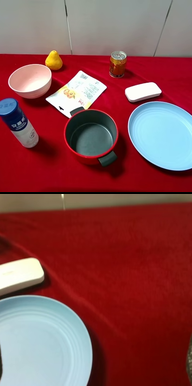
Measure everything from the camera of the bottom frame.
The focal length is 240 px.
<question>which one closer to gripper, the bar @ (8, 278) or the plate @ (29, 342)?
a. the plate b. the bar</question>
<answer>a.</answer>
